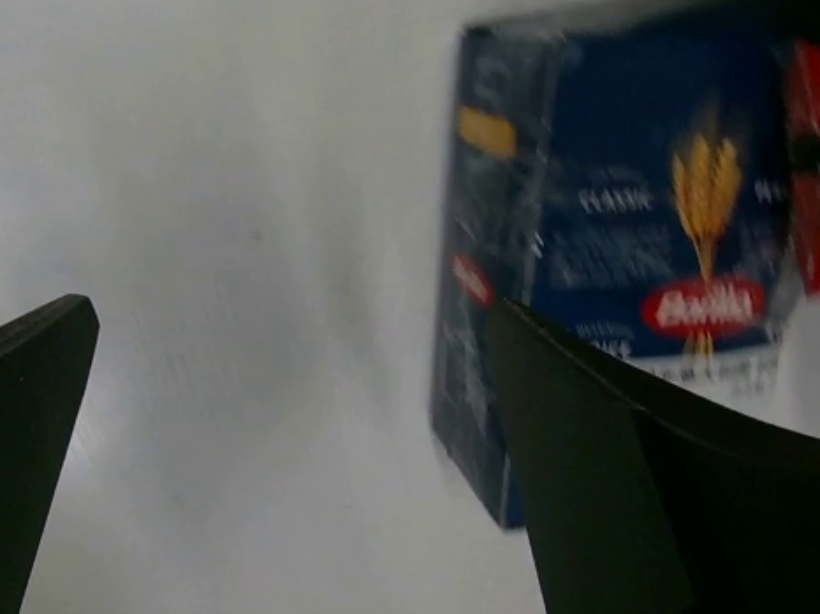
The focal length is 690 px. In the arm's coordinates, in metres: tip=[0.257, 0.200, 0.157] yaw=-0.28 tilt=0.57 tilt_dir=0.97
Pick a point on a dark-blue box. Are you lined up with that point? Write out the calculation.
Dark-blue box: pixel (606, 122)
Going straight down, the gripper lands at: (233, 154)
Offset right in the picture: about 0.122 m
Offset up in the picture: about 0.022 m
Picture right, in the arm's axes = (cos(yaw), sin(yaw)) = (cos(-0.28), sin(-0.28)) = (0.961, -0.276)
Picture up, in the arm's axes = (-sin(yaw), cos(yaw)) = (0.276, 0.961)
Move = offset right * picture right + offset up * picture up = 0.122 * (0.961, -0.276) + 0.022 * (0.276, 0.961) = (0.123, -0.013) m
New position = tip + move = (0.257, 0.200) + (0.123, -0.013) = (0.380, 0.187) m
Distance to move = sqrt(0.123^2 + (-0.013)^2) = 0.124 m
Lined up (within 0.02 m)? 0.124 >= 0.02, so no
